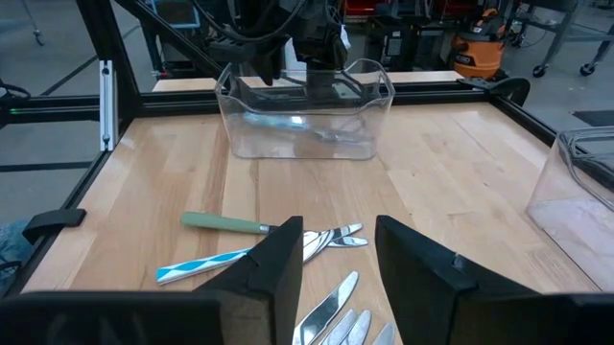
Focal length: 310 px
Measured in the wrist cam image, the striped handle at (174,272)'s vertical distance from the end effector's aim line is fourteen centimetres down.
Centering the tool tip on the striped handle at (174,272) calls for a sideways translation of fourteen centimetres to the left.
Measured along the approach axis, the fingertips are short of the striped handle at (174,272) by sixteen centimetres.
